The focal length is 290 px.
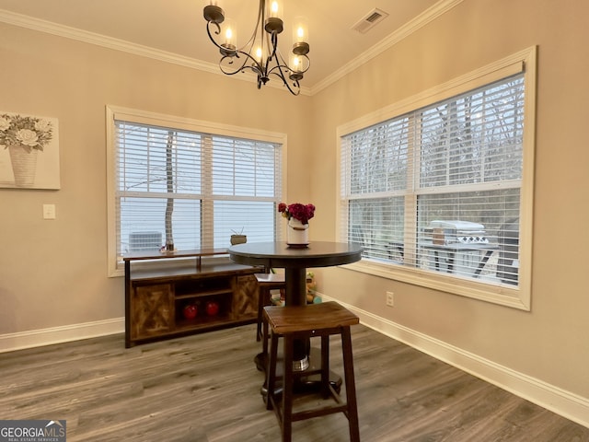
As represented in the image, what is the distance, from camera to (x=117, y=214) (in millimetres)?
2791

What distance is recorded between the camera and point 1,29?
7.64 feet

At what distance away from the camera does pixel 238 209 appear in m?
3.45

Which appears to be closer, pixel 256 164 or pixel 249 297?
pixel 249 297

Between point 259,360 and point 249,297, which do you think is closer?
point 259,360

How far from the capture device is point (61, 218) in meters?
2.54

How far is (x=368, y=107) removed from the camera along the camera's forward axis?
2941 mm

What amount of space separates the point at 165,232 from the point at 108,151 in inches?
36.5

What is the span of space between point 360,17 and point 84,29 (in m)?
2.42

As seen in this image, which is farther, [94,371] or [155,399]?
[94,371]

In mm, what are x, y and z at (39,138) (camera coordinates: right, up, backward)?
(-2171, 700, -2436)

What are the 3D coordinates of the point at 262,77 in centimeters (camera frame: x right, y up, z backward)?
(-21, 96, -192)

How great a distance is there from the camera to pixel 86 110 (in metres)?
2.61

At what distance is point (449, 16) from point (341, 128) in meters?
1.36

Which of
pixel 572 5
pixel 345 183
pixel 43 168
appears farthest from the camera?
pixel 345 183

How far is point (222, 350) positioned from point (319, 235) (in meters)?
1.83

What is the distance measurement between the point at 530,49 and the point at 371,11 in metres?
1.18

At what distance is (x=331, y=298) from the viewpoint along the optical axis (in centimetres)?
351

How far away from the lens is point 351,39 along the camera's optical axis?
2709 millimetres

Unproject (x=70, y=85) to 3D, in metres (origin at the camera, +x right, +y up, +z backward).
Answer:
(-1.99, 1.21, -2.54)

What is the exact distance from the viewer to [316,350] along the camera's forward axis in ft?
7.25

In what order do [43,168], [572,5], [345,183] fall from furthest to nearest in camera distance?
[345,183]
[43,168]
[572,5]

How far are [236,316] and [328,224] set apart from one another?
1.52m
